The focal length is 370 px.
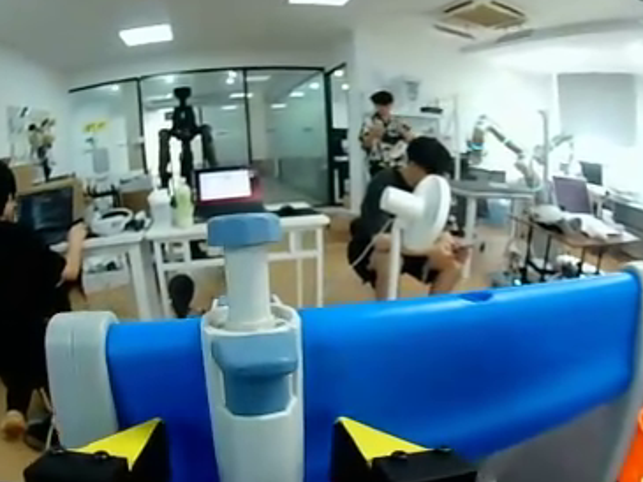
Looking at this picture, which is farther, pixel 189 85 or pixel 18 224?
pixel 189 85

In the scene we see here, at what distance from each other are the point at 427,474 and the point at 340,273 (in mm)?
3146

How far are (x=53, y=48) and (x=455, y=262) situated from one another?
15.406 ft

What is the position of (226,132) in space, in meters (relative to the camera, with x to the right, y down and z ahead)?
(-1.380, -1.671, 5.397)

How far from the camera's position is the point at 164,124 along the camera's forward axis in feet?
16.751

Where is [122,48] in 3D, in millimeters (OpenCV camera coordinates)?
(-2478, -2698, 4019)

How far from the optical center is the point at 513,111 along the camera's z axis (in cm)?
497.0

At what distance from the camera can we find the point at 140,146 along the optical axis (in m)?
5.049

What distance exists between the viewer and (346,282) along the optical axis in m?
2.998

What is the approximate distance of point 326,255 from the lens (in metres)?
3.653

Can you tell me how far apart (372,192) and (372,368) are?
71.29 inches

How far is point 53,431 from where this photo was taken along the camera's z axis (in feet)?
3.686

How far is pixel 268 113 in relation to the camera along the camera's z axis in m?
5.530

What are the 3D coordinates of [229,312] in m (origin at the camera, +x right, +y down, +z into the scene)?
(-0.022, 0.017, 0.086)

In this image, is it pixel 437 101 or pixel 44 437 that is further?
pixel 437 101

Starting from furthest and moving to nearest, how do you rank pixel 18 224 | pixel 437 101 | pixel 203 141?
pixel 437 101
pixel 203 141
pixel 18 224

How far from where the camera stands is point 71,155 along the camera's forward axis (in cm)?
459.7

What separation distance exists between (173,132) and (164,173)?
0.348 m

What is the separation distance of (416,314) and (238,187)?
182.1 centimetres

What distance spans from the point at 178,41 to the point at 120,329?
527.6 cm

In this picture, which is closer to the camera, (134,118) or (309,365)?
(309,365)

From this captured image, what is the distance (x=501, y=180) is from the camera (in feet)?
10.839

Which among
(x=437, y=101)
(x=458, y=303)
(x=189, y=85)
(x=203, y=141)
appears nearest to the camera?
(x=458, y=303)
